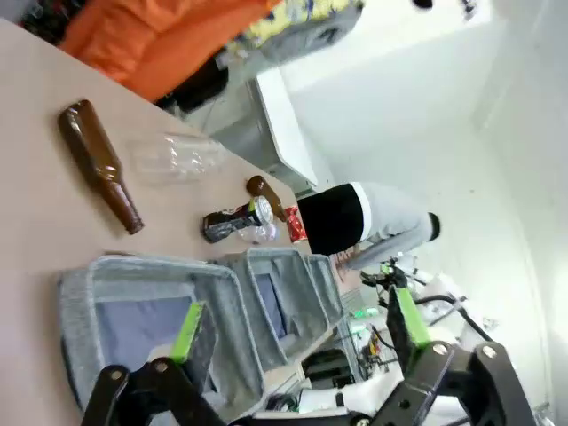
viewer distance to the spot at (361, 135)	2.95 m.
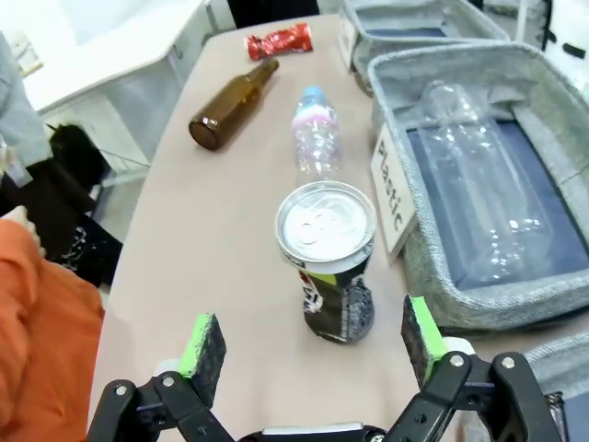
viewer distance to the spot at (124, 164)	1.85 m.
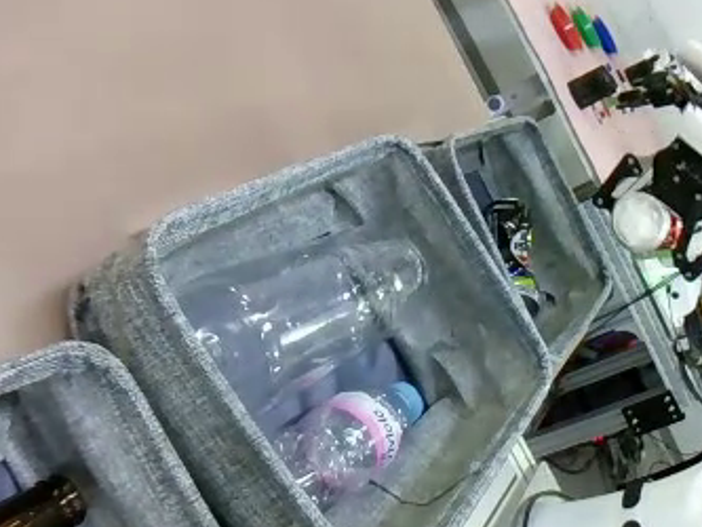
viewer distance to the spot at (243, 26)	0.62 m.
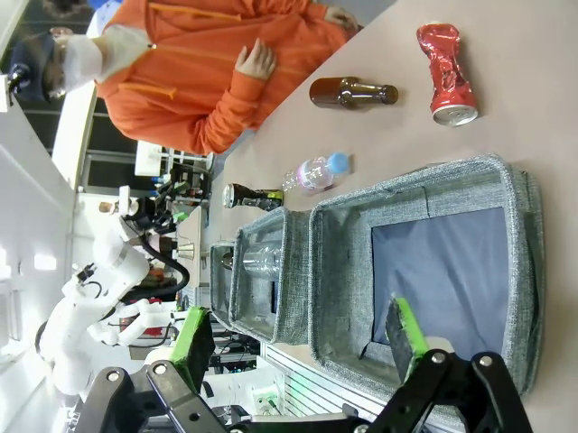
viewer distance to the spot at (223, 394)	0.91 m.
